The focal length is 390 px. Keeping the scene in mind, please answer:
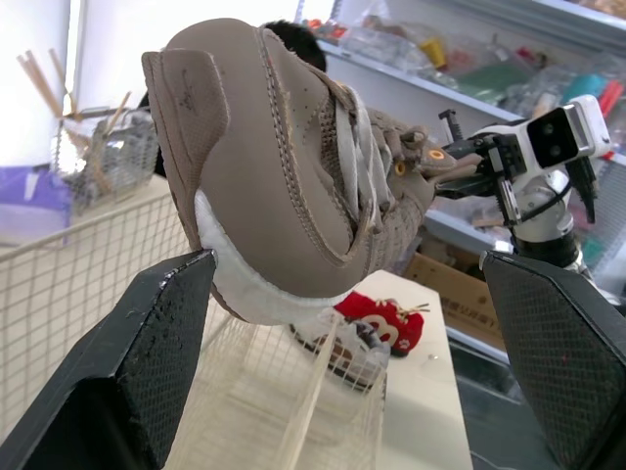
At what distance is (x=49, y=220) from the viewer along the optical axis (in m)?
0.50

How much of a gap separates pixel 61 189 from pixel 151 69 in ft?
1.86

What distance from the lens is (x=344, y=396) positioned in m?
0.48

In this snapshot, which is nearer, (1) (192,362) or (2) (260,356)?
(1) (192,362)

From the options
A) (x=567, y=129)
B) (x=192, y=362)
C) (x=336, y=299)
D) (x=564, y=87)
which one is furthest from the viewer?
(x=564, y=87)

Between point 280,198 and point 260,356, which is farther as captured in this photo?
point 260,356

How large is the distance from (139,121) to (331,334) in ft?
1.89

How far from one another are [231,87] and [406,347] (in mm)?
545

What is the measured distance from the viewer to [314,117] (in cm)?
13.8

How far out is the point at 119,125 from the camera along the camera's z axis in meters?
0.62

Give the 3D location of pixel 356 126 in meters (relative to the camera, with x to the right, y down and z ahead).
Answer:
(0.017, -0.043, 0.154)

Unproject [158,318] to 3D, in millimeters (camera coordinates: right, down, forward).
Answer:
(-27, 15, 68)

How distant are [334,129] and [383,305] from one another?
49.2 centimetres

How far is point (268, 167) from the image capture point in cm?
11.2

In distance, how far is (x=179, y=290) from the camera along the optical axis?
3.05 inches

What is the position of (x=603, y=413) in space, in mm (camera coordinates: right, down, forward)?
(46, 28, 60)

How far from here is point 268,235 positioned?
11.2 cm

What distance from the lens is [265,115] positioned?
0.12 m

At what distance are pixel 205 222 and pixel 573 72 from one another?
5.387ft

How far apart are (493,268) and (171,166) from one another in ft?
0.31

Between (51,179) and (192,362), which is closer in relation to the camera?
(192,362)

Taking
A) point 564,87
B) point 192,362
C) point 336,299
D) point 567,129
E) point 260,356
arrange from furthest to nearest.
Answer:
point 564,87, point 260,356, point 567,129, point 336,299, point 192,362

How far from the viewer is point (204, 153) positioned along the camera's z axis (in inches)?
4.38
